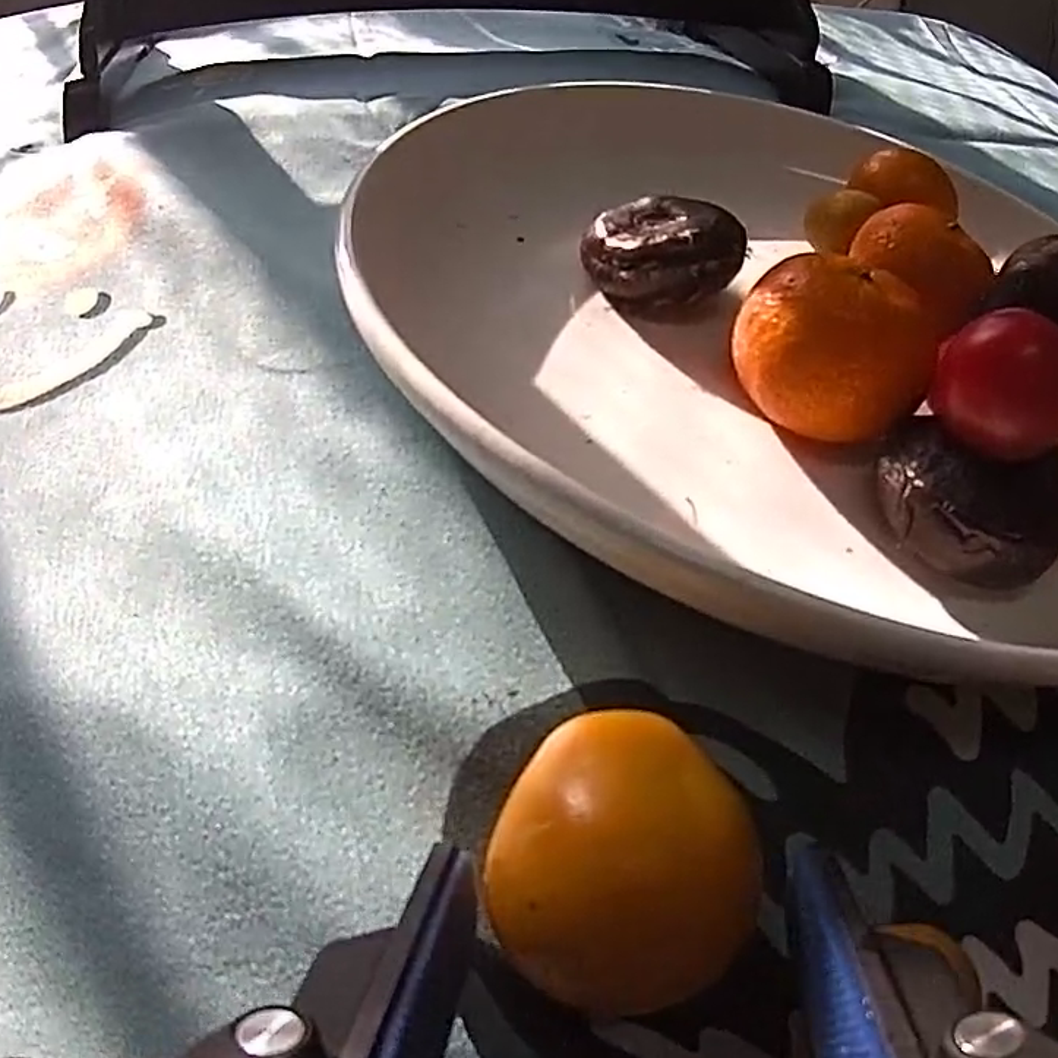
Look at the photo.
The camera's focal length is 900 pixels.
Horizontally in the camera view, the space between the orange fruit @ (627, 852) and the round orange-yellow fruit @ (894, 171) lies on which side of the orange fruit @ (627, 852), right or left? right
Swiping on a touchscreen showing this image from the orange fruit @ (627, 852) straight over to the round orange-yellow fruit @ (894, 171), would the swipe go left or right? right
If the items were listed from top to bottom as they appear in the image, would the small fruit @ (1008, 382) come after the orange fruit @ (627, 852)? no
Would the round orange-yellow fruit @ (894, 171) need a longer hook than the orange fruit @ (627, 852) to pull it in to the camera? yes
